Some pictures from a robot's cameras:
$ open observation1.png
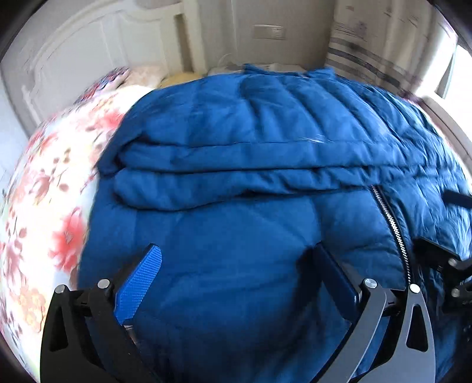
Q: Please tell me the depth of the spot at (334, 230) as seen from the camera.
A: around 107mm
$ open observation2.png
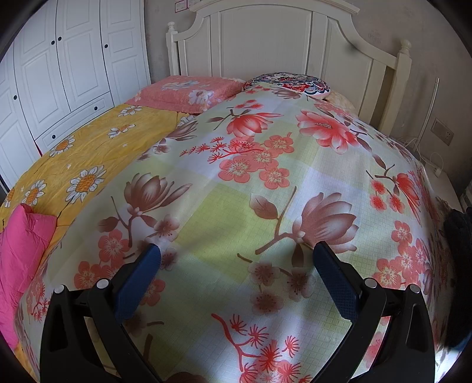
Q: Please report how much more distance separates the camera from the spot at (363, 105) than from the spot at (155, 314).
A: around 597mm
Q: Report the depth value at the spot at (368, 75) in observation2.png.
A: around 555mm
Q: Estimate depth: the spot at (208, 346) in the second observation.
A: around 65mm
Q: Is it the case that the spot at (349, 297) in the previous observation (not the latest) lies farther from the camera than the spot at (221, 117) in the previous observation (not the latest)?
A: no
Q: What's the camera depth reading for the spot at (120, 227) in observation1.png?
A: around 119mm
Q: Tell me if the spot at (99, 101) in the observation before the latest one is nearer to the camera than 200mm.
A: no
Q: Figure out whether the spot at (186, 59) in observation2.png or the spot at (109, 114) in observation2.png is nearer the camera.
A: the spot at (109, 114) in observation2.png
